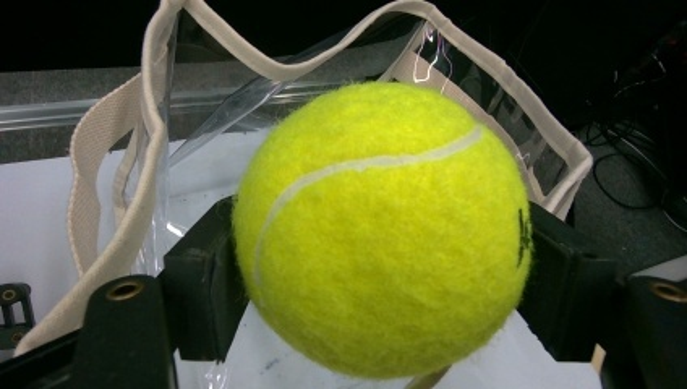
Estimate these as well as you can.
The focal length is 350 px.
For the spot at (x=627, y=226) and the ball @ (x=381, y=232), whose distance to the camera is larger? spot at (x=627, y=226)
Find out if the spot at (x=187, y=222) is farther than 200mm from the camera yes
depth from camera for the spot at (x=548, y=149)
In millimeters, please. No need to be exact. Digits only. 184
